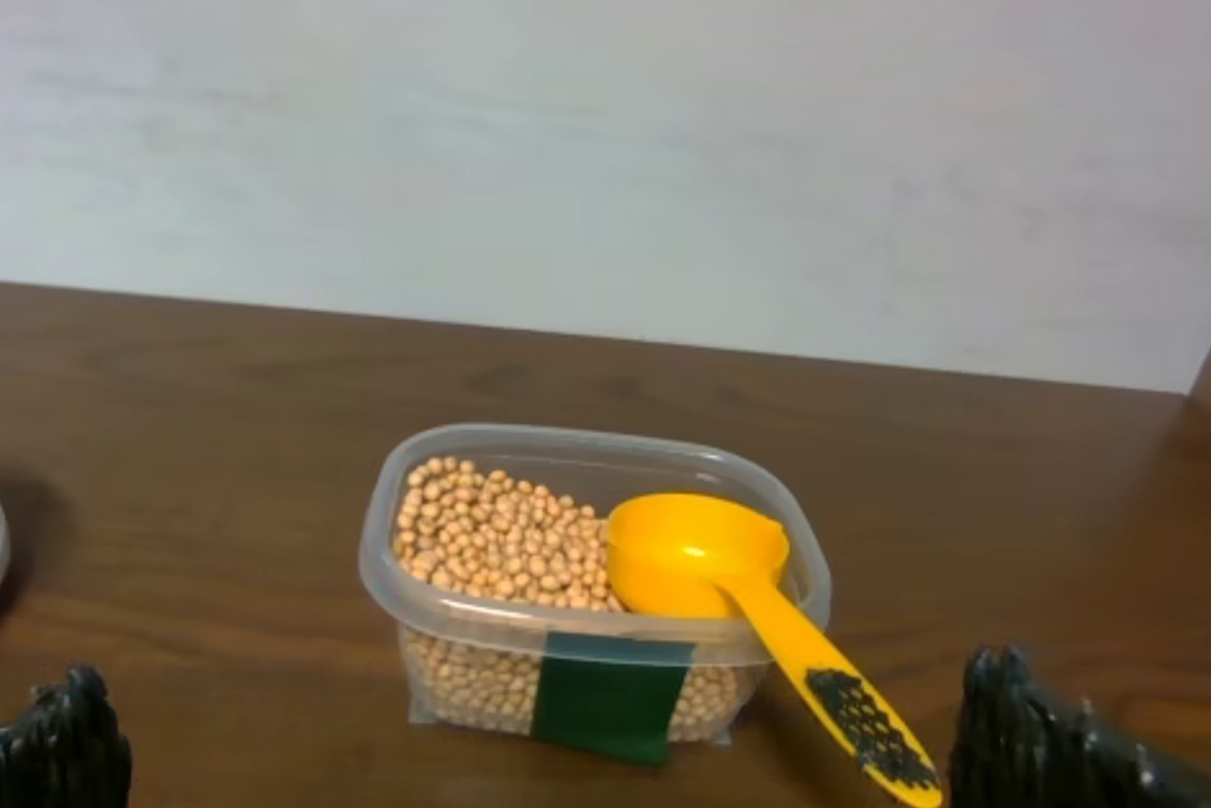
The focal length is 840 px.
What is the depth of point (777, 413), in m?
0.552
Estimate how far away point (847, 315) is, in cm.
62.7
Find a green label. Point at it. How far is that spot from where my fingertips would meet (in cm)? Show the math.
Where the fingertips would meet: pixel (519, 765), depth ~ 9.5 cm
Green label: pixel (615, 698), depth ~ 27.7 cm
Forward = object depth - fingertip depth = 27.7 - 9.5 = 18.2 cm
Right of the fingertips ~ 3.1 cm
Down from the fingertips ~ 4.5 cm
Distance = sqrt(forward**2 + right**2 + down**2) = sqrt(18.2**2 + 3.1**2 + 4.5**2) = 19.0 cm
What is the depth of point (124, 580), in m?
0.354
